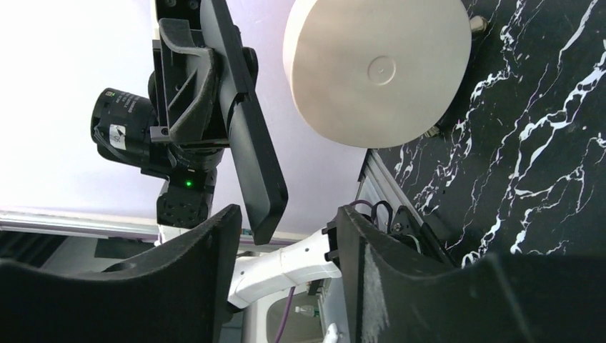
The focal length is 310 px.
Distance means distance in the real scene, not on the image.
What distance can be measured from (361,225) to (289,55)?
351 mm

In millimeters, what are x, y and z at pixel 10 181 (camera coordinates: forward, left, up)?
(703, 672, -15)

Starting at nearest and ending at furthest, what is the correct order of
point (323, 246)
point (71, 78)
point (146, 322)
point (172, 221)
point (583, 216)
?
point (146, 322), point (583, 216), point (172, 221), point (323, 246), point (71, 78)

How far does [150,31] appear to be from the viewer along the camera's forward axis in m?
0.583

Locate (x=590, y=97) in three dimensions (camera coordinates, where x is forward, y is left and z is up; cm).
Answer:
(26.8, -25.1, 6.7)

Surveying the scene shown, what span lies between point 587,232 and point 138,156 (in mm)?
408

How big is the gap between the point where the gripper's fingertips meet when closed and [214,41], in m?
0.103

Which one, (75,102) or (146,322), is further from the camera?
(75,102)

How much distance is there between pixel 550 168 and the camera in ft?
0.968

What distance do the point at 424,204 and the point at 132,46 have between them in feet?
1.999

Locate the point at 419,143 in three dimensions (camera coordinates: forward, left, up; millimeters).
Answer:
(539, -201, 53)

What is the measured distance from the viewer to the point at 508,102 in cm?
35.5

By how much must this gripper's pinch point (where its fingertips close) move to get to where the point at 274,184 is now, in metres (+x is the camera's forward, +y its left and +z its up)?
(-0.025, 0.004, 0.014)

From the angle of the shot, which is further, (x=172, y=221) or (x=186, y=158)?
(x=172, y=221)

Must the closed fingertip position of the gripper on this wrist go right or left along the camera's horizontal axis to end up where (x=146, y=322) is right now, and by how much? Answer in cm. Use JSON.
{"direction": "left", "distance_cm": 2.2}

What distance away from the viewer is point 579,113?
0.275 metres

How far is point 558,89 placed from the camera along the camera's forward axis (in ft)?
0.978

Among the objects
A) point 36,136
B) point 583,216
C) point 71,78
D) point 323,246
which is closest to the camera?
point 583,216

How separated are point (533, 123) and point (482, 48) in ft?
0.476

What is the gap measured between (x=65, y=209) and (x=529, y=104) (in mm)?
942

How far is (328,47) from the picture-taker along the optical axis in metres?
0.378

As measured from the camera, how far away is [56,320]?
0.040 metres

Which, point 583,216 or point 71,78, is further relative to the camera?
point 71,78

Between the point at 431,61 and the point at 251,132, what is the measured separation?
13.86 inches

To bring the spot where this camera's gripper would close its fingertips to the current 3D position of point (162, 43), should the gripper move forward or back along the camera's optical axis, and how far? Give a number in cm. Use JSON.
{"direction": "forward", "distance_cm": 8.0}

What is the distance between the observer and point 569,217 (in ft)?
0.894

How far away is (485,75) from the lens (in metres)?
0.399
